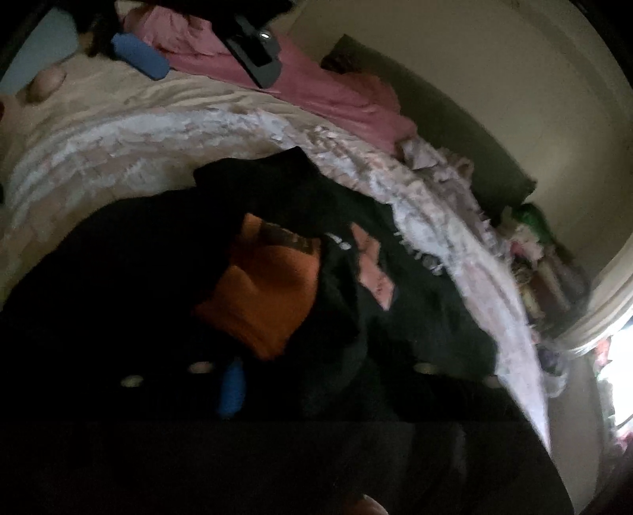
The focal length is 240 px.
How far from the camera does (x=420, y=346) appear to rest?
19.7 centimetres

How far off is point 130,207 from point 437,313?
0.302 metres

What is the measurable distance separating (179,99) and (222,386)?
0.448m

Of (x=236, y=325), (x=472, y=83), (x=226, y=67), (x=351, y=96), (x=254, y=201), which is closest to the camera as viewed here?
(x=236, y=325)

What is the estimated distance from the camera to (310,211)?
0.204 metres

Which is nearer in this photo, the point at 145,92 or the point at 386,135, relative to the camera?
the point at 145,92

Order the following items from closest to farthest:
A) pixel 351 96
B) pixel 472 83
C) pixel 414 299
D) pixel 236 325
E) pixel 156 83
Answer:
pixel 236 325 < pixel 414 299 < pixel 156 83 < pixel 351 96 < pixel 472 83

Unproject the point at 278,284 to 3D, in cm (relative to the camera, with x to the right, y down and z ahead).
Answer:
(-1.7, 1.2, 11.5)

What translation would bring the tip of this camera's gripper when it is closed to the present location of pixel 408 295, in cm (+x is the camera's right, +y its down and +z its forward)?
(9.5, 0.0, 10.6)

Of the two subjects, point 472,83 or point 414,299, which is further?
point 472,83

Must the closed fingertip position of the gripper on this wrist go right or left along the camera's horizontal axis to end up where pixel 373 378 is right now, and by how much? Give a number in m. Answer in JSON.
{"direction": "right", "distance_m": 0.037}

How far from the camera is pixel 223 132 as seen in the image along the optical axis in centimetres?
28.3

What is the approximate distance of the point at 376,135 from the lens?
0.822 metres

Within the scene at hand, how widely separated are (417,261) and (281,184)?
0.656 feet

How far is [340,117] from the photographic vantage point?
0.747 m

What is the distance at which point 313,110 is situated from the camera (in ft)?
2.332

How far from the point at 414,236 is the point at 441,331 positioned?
19.5 cm

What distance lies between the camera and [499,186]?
1.489 m

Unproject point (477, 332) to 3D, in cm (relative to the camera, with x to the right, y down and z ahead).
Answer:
(22.0, 9.8, 26.4)

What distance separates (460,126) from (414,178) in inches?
51.60

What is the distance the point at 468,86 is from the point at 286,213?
236.0 cm

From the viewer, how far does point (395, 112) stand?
1436 mm

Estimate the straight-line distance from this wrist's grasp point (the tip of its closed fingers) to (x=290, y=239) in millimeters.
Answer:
50

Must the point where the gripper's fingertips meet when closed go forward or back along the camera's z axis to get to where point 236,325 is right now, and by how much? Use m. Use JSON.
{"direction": "back", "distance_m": 0.034}

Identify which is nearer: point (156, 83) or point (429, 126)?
point (156, 83)

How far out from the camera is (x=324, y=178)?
30.1cm

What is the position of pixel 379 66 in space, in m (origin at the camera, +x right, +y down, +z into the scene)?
(0.554, -1.645, 1.527)
